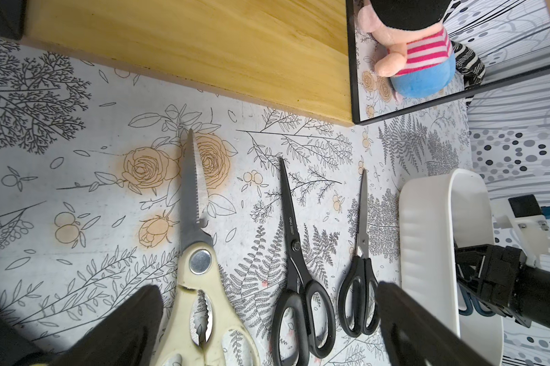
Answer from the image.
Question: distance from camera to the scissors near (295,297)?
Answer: about 20.0cm

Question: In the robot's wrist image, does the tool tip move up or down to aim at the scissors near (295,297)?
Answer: down

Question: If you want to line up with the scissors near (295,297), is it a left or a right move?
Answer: right

